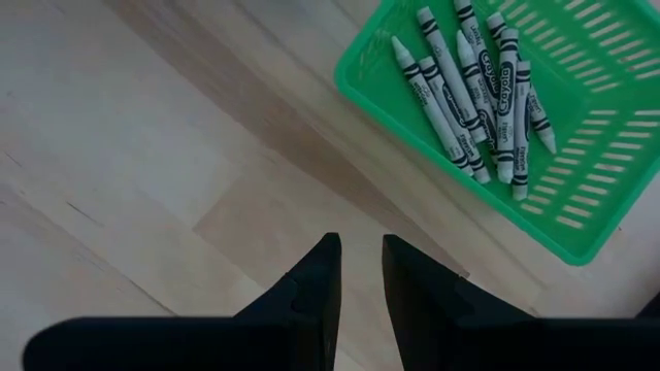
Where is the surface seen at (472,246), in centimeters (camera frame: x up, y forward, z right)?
(-3.8, 21.8, 9.1)

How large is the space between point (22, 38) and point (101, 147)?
0.220 ft

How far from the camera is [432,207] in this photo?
0.212 metres

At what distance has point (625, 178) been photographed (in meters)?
0.167

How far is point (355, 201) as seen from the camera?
0.206 meters

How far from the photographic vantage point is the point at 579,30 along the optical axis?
0.175 m

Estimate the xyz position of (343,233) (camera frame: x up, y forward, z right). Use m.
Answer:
(-0.028, 0.208, 0.007)

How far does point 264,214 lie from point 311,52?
9.9cm

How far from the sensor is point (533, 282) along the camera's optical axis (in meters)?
0.225

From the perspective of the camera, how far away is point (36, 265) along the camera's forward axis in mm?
192

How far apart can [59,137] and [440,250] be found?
0.765ft

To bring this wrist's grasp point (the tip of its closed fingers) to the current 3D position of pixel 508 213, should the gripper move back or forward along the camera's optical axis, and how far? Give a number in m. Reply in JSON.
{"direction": "forward", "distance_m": 0.046}

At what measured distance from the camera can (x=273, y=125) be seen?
0.196 metres

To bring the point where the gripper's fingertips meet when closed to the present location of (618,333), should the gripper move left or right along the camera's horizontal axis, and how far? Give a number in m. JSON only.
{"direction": "right", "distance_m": 0.020}

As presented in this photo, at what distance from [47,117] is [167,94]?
0.065m

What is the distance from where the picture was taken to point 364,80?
0.192 m

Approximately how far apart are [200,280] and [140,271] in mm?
35

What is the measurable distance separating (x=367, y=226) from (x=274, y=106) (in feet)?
0.297

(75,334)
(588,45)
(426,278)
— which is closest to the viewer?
(75,334)

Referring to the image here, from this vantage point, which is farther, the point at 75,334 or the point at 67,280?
the point at 67,280

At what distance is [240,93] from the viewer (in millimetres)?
192

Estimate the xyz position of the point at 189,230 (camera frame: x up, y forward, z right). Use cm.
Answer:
(-2.5, 19.8, -8.4)

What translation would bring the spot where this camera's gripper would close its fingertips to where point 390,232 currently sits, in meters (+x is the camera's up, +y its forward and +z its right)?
(-0.009, 0.102, 0.026)

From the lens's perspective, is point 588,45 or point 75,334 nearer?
point 75,334

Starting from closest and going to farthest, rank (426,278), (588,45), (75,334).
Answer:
(75,334) → (426,278) → (588,45)

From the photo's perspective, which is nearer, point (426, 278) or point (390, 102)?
point (426, 278)

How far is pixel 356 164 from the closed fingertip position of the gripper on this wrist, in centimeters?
10.0
